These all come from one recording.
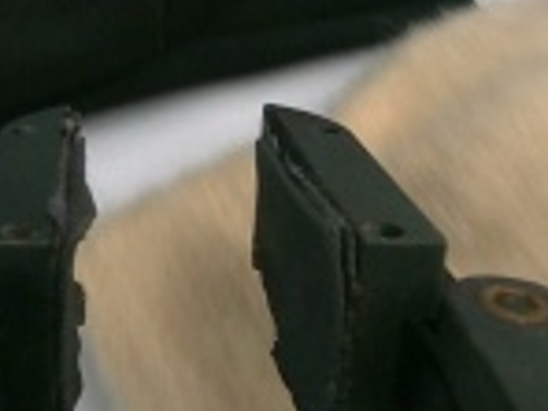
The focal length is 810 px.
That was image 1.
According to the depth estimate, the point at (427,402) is 76 mm from the camera.
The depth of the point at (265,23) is 166 mm.
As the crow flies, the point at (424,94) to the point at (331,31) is 39 mm.
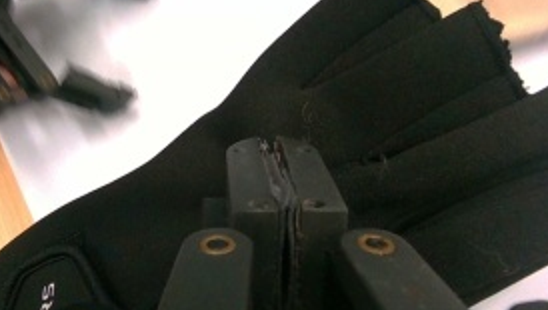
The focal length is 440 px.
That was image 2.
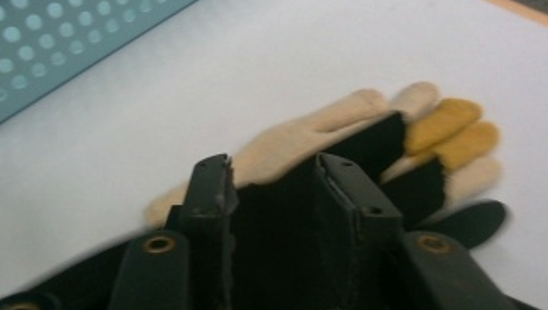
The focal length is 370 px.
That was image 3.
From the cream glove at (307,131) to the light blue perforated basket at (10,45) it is 189 mm.
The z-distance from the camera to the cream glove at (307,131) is 205 mm.
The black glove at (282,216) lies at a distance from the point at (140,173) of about 96 mm.
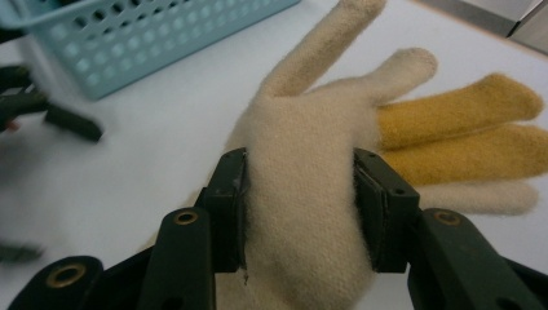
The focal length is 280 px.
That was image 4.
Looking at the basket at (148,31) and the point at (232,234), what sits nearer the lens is the point at (232,234).
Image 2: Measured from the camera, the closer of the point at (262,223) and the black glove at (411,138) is the point at (262,223).
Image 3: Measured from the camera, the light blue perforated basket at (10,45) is 215 mm away.
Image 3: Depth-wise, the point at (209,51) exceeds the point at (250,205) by 90 mm.
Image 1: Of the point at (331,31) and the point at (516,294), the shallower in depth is the point at (516,294).
